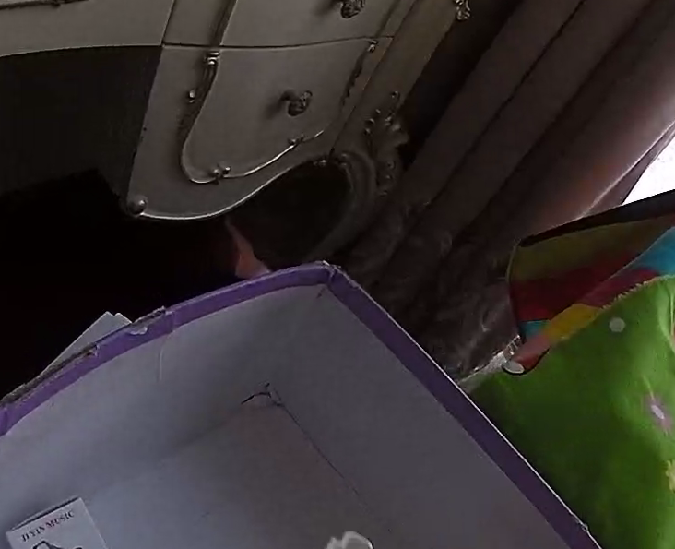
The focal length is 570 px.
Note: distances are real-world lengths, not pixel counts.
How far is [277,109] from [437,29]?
212 millimetres

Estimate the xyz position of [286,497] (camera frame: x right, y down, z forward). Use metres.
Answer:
(-0.030, 0.123, 0.299)

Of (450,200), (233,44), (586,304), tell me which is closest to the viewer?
(586,304)

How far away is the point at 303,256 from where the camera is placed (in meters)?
0.849

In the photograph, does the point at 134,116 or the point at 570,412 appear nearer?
the point at 570,412

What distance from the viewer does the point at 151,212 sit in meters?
0.506

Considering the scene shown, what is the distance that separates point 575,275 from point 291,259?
47.3cm

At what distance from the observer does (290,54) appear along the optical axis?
463mm

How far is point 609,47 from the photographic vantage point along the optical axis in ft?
1.780

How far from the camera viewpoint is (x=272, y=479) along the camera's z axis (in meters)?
0.303

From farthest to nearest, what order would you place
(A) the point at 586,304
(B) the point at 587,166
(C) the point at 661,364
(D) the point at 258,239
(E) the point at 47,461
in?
(D) the point at 258,239 → (B) the point at 587,166 → (A) the point at 586,304 → (C) the point at 661,364 → (E) the point at 47,461

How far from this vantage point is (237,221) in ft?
3.637

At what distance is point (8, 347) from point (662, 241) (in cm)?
90.4

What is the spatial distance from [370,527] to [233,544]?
0.273ft

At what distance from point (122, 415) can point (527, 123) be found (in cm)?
56.3

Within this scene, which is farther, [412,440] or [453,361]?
[453,361]

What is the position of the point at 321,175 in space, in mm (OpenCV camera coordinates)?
(-23, -137, 779)

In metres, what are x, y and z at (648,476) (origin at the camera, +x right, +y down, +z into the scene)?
(0.159, 0.096, 0.244)

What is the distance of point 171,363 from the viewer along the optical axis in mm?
237

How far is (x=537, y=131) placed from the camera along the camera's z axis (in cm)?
63.5

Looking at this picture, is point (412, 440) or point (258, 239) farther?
point (258, 239)

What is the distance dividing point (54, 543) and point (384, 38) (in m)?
0.535

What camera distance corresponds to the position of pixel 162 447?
0.918ft
